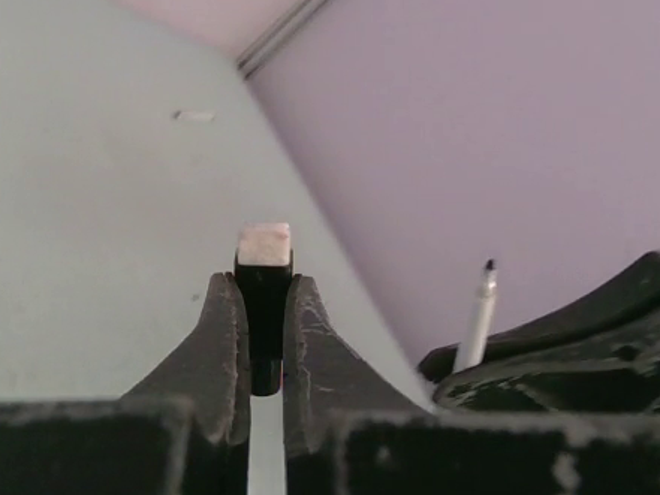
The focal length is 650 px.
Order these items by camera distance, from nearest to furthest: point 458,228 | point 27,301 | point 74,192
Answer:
point 27,301 < point 74,192 < point 458,228

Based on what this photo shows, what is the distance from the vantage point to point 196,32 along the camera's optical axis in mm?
952

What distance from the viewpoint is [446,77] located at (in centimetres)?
91.5

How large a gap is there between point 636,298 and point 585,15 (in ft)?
2.154

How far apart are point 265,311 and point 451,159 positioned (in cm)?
80.4

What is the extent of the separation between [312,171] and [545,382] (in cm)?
77.0

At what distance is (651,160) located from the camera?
788 mm

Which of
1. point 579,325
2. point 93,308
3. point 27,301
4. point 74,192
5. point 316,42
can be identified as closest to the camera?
point 579,325

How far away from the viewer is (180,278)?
58.1 centimetres

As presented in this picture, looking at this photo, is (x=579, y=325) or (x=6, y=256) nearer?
(x=579, y=325)

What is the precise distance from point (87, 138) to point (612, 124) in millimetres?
620

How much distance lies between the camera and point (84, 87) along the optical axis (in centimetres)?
63.6

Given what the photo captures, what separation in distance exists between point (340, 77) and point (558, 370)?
79.6 cm

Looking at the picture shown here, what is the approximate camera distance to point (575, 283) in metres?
0.823

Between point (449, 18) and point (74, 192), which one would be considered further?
point (449, 18)

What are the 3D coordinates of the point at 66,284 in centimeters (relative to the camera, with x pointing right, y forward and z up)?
(-19.5, 46.4, -2.8)

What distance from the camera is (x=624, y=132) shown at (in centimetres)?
80.3

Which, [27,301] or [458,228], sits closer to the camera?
[27,301]

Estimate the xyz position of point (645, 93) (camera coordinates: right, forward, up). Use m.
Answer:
(0.379, 0.795, 0.187)

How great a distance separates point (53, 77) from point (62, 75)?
0.016 m

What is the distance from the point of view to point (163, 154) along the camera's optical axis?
68.3 centimetres

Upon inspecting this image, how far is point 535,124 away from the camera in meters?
0.855

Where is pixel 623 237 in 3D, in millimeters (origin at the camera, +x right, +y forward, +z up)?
(351, 800, 14)
